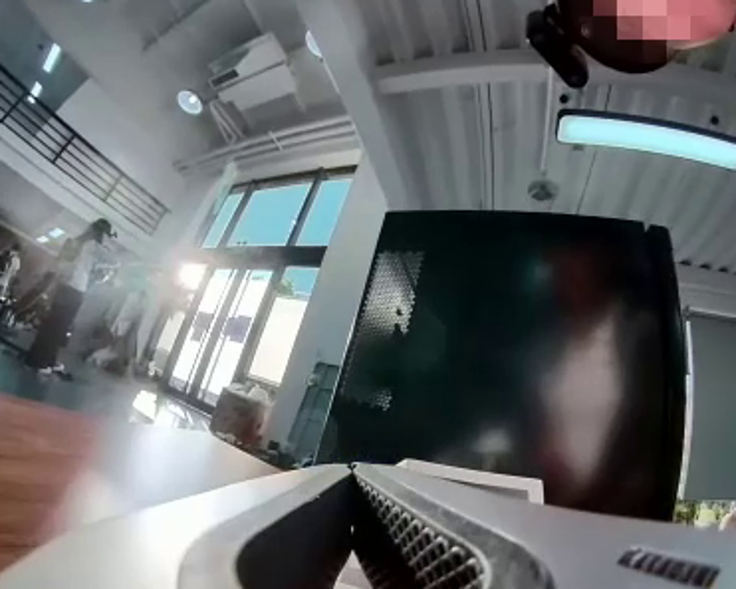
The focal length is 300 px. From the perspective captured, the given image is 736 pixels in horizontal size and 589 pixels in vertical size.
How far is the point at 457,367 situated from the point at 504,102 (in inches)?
82.66

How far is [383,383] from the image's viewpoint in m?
0.330

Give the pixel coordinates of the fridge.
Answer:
(514, 353)

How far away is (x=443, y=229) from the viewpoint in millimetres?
394

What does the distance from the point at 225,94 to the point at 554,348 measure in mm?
6437

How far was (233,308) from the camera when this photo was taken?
15.153 feet

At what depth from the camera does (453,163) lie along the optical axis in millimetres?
2319

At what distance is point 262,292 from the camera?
4.510m

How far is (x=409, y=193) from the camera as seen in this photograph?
2494 millimetres

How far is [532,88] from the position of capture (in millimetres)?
1570

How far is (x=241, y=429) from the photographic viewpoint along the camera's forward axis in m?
3.043

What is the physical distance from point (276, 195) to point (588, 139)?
5.289 metres

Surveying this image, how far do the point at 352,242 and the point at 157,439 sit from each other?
3344 mm

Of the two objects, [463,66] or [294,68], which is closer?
[463,66]

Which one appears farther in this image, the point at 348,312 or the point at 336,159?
the point at 336,159

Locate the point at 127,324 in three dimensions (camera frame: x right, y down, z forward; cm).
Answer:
(-465.0, 50.6, 483.1)

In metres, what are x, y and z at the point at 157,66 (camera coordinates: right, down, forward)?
(-4.189, -4.804, 4.586)

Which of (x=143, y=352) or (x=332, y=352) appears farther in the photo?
(x=143, y=352)
